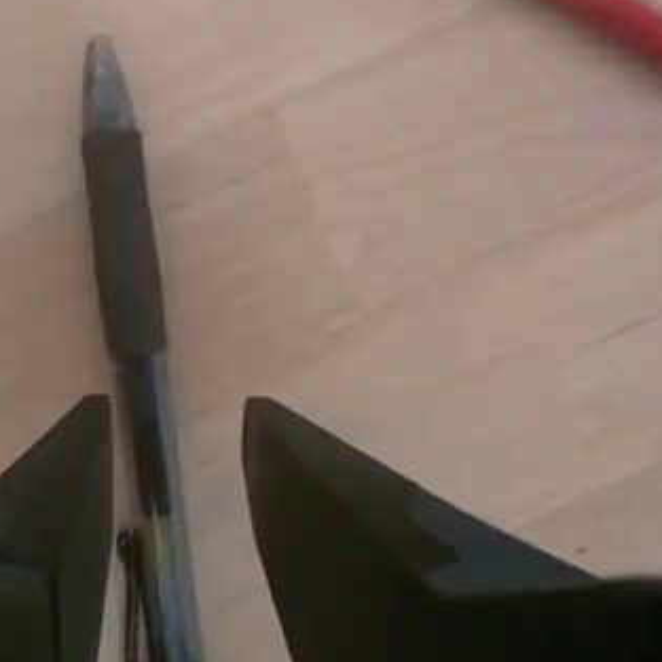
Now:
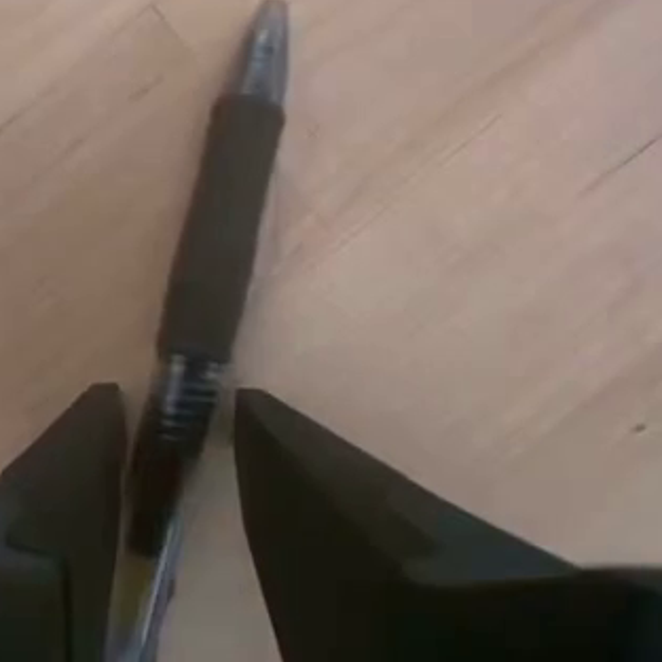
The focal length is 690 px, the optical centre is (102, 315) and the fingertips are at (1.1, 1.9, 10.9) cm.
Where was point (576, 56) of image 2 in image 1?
[597, 237]
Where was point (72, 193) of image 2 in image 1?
[167, 245]
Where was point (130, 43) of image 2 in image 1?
[239, 138]
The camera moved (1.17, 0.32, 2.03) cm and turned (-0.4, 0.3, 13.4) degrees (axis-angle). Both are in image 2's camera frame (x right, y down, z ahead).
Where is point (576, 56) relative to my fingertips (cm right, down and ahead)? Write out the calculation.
In image 1: (597, 237)
Lens distortion: small
With the camera's turn undone = (597, 237) rotated by (0.4, -0.3, -13.4) degrees = (560, 120)
Disparity in y = 120 - 56 = 64 px
Pixels from centre = 120 - 315 = -195 px
Depth = (focal length * move down - pixels from centre * move ahead) / disparity = (690 * 0.32 - (-195) * 2.03) / 64 = (220.8 - (-395.85)) / 64 = 616.65 / 64 = 9.6 cm
Right of the camera = (x - centre x) * depth / focal length = (576 - 102) * 9.6 / 690 = 6.6 cm
Down from the camera = (y - centre y) * depth / focal length = (56 - 315) * 9.6 / 690 = -3.6 cm
Offset = (right, down, depth) - fingertips = (6.6, -3.6, 9.6) - (1.1, 1.9, 10.9) = (5.5, -5.5, -1.3) cm
If I closed now, would that point be between the fingertips? no
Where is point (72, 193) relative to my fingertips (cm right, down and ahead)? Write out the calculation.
In image 1: (167, 245)
Lens distortion: small
With the camera's turn undone = (167, 245) rotated by (0.4, -0.3, -13.4) degrees = (145, 227)
Disparity in x = 145 - 72 = 73 px
Pixels from centre = 145 - 102 = 43 px
Depth = (focal length * move right - pixels from centre * move ahead) / disparity = (690 * 1.17 - 43 * 2.03) / 73 = (807.3 - 87.29) / 73 = 720.01 / 73 = 9.9 cm
Right of the camera = (x - centre x) * depth / focal length = (72 - 102) * 9.9 / 690 = -0.4 cm
Down from the camera = (y - centre y) * depth / focal length = (193 - 315) * 9.9 / 690 = -1.8 cm
Offset = (right, down, depth) - fingertips = (-0.4, -1.8, 9.9) - (1.1, 1.9, 10.9) = (-1.5, -3.7, -1.0) cm
If I closed now, would that point be between the fingertips? no
